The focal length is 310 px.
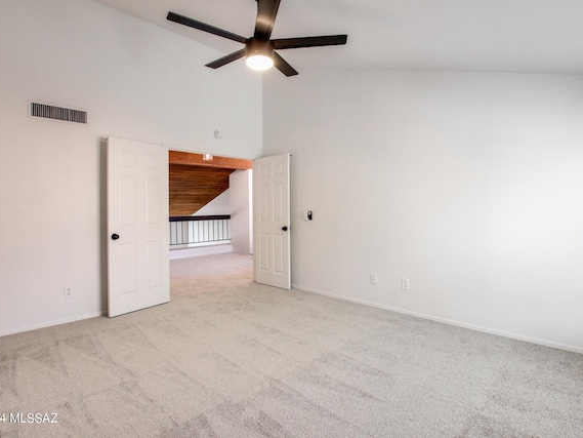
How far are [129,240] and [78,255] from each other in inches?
21.0

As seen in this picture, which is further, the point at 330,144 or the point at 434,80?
the point at 330,144

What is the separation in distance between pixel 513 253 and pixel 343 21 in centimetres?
274

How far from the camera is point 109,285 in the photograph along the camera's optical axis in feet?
11.7

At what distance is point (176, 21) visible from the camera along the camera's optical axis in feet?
7.67

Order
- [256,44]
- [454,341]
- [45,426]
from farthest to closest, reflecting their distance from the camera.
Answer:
[454,341]
[256,44]
[45,426]

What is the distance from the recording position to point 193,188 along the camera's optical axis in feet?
26.4

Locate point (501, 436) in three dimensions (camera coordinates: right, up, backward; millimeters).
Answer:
(1190, -1230, -1722)

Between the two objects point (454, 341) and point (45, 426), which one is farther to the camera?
point (454, 341)

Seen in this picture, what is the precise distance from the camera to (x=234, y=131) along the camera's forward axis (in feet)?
16.0

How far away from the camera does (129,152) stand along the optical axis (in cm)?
373

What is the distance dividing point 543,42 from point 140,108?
13.5 ft

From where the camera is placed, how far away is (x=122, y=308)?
3.68 m

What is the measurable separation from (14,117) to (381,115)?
12.9 ft

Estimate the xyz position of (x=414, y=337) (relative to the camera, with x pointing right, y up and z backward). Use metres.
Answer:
(1.22, -1.17, -3.02)

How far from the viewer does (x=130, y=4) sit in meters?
3.55

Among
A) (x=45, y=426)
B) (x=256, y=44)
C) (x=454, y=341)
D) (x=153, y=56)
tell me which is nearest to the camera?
(x=45, y=426)

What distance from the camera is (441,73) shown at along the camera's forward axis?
3.32 meters

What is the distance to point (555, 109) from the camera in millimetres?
2748

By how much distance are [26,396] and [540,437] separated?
3.21 metres

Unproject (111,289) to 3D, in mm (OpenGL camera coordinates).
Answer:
(-2086, -819, -3594)

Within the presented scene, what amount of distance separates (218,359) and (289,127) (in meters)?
3.49
